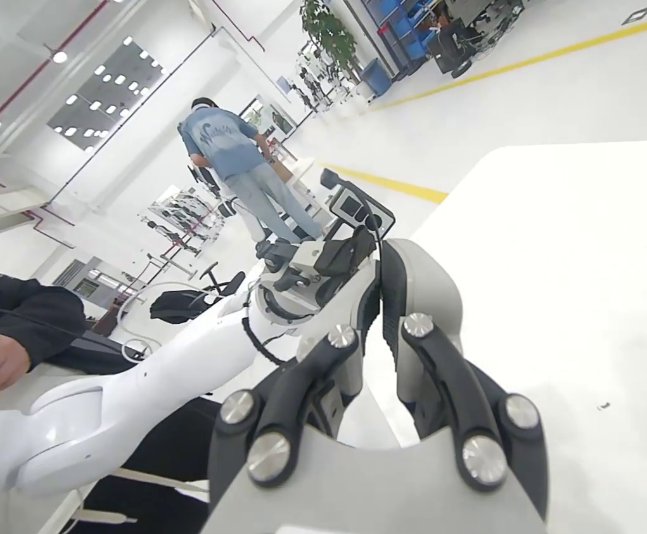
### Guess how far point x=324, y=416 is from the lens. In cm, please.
8.1cm

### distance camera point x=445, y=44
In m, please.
3.021m

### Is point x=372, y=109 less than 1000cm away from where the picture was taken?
yes

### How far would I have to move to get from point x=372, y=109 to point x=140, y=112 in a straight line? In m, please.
4.256m

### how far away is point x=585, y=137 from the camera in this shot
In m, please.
1.222m

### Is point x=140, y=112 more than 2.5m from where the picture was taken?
yes

